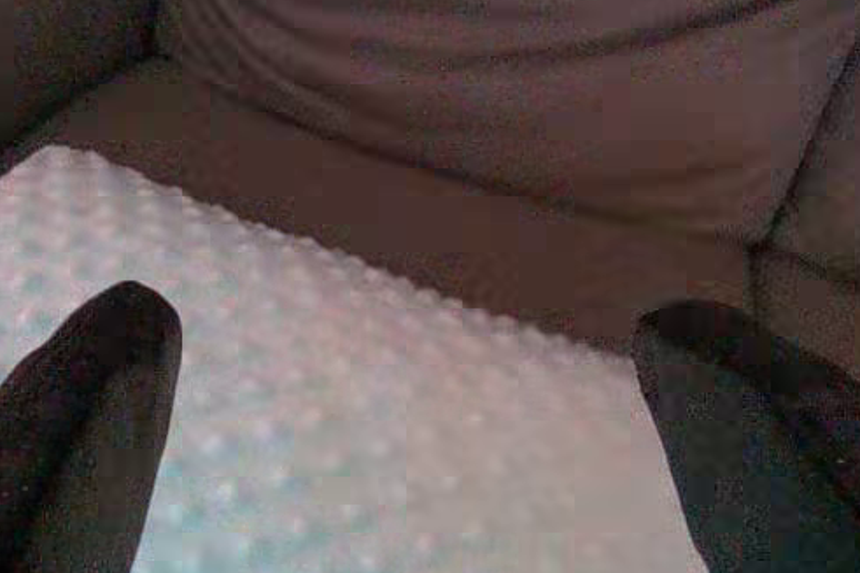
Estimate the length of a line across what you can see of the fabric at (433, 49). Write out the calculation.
Physical size ~ 49.6 cm
Opposite edges: (163, 49), (848, 49)
Apparent size = 848 - 163 = 685 px
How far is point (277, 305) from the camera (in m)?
0.317
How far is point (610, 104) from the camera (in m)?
0.478
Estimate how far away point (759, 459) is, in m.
0.073
